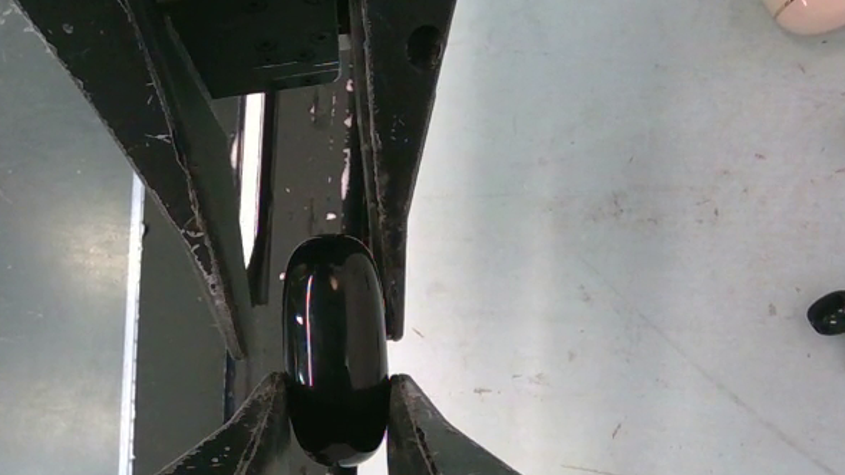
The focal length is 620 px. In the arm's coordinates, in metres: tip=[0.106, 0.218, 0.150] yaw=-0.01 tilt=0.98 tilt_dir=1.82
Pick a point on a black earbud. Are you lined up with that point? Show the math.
Black earbud: at (837, 316)
Where the gripper would land if it went straight down: (339, 387)
Offset right in the image ≈ 0.144 m
Offset up in the image ≈ 0.019 m
Image right, in the arm's axes = (cos(yaw), sin(yaw)) = (cos(-0.01), sin(-0.01)) = (1.000, -0.010)
Image up, in the arm's axes = (-sin(yaw), cos(yaw)) = (0.010, 1.000)
Move = offset right × image right + offset up × image up = 0.144 × (1.000, -0.010) + 0.019 × (0.010, 1.000) = (0.144, 0.018) m
New position = tip + move = (0.106, 0.218) + (0.144, 0.018) = (0.250, 0.236) m
Length of the move = √(0.144² + 0.018²) = 0.145 m
Lined up (within 0.02 m)? 0.145 ≥ 0.02, so no
